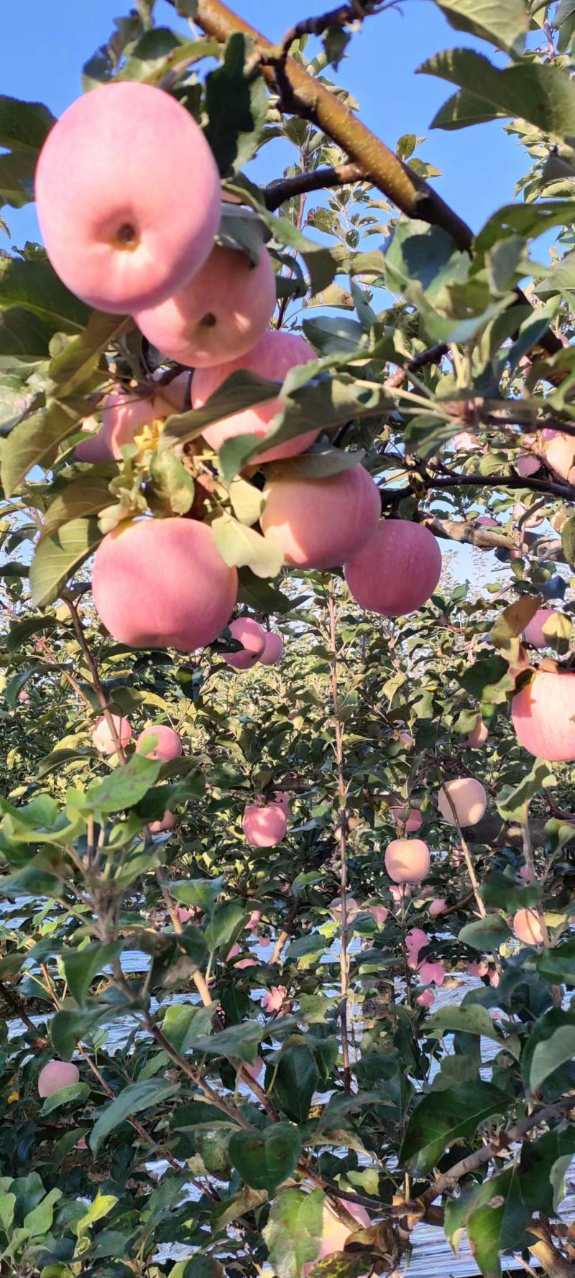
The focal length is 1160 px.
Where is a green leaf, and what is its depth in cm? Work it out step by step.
Location: (234, 108)
Opposite edges: (233, 172), (236, 32)
Span in pixels = sqrt((236 - 233)^2 + (172 - 32)^2) = 140 px
Physical span: about 5.7 cm
Depth = focal length * physical span / span in pixels = 1160 * 5.7 / 140 = 47.2 cm
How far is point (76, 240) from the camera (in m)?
0.450
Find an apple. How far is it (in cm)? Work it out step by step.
Location: (126, 196)
Opposite edges: (128, 80), (128, 313)
Span in pixels = 313 - 80 = 233 px
Physical span: about 8.9 cm
Depth = focal length * physical span / span in pixels = 1160 * 8.9 / 233 = 44.3 cm
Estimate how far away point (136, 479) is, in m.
0.522
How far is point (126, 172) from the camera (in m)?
0.437
